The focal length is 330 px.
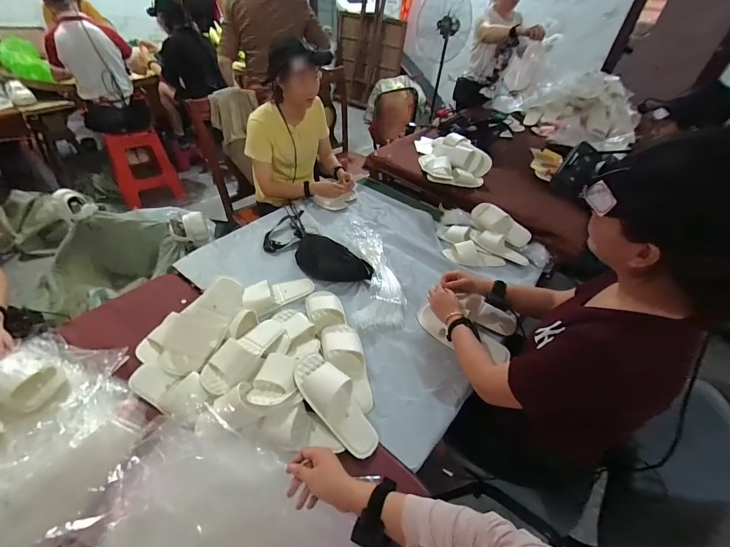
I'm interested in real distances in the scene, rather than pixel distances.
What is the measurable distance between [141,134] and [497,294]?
2161 millimetres

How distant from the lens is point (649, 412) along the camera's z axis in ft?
2.229

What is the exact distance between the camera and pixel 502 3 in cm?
179.7

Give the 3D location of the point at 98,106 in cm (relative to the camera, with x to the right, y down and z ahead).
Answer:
(-145.3, -91.0, 181.0)

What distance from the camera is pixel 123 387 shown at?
76.7 centimetres

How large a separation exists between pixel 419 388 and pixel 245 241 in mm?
743

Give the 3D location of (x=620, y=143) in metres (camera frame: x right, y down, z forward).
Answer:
(1.137, -0.577, 1.480)

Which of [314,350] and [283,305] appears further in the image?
[283,305]

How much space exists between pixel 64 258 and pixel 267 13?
1.283 metres

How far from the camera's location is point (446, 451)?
2.967 feet

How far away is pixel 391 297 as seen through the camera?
99.5cm

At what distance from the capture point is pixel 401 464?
0.701 m

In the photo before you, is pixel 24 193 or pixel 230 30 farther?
pixel 24 193

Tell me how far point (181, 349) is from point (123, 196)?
186.2 centimetres

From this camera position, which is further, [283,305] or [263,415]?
[283,305]

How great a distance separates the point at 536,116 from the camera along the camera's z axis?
170.8cm

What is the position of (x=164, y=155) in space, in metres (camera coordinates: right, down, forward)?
(-1.258, -0.741, 2.089)

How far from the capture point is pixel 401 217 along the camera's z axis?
1.273m

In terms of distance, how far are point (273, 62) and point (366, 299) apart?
2.910ft

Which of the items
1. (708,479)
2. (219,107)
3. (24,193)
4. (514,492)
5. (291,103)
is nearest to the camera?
(708,479)

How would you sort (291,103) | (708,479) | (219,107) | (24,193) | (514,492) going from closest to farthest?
1. (708,479)
2. (514,492)
3. (291,103)
4. (219,107)
5. (24,193)

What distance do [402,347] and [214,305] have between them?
1.654 ft

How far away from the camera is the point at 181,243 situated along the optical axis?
1202 millimetres
